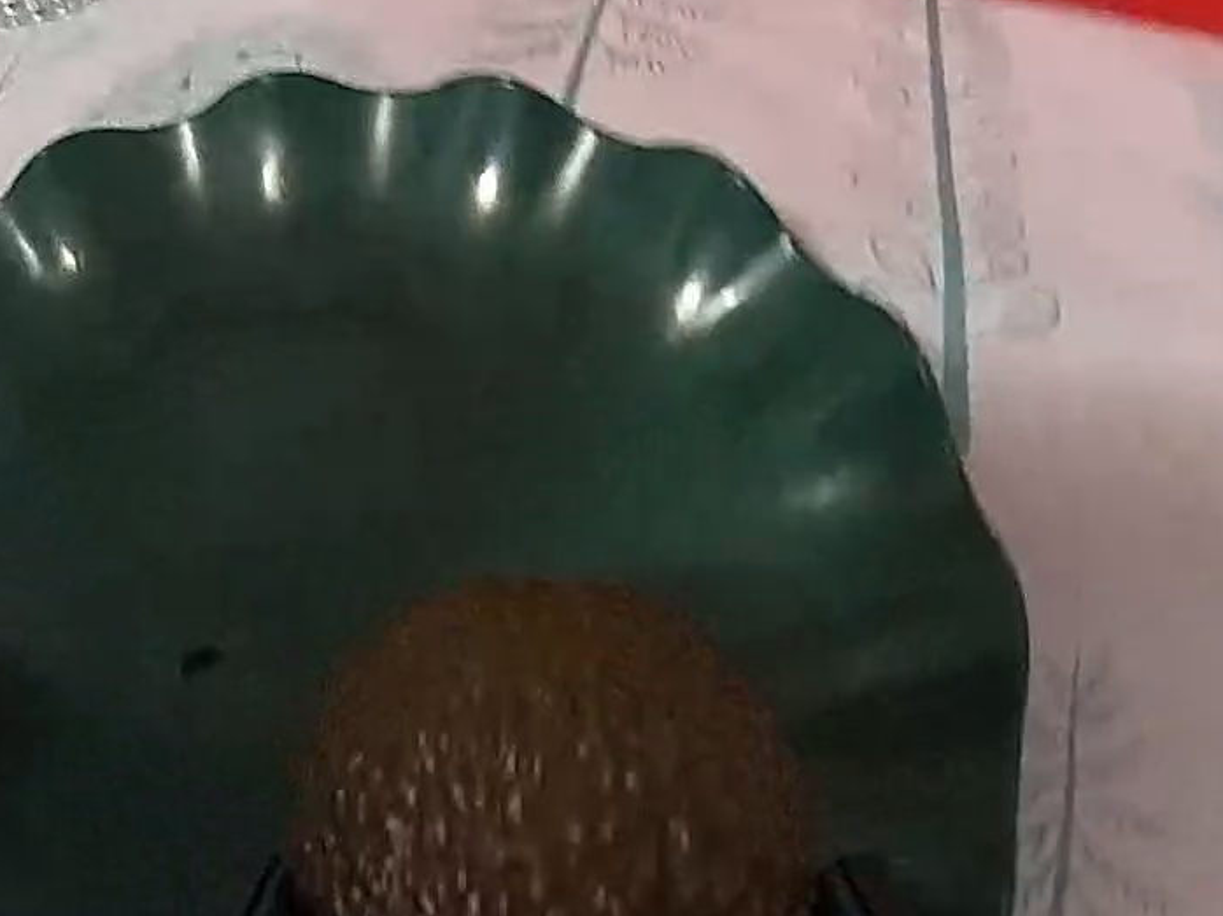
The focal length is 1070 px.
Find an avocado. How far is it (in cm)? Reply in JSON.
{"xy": [556, 831], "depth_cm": 9.8}
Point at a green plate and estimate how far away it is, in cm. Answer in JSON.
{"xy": [284, 365], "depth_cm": 18.8}
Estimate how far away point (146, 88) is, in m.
0.242
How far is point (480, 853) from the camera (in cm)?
9.8
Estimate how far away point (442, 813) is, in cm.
10.0
